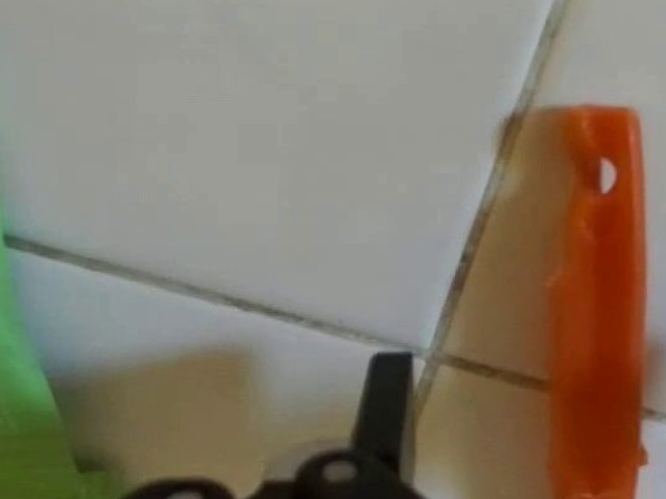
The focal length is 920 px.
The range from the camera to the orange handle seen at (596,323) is 161 millimeters.
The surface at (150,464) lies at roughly 202 millimeters from the camera.
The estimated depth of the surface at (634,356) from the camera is 161 millimeters.
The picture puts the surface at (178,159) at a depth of 176 millimeters.
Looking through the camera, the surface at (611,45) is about 158 millimeters away.
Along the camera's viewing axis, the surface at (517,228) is 173 millimeters out.
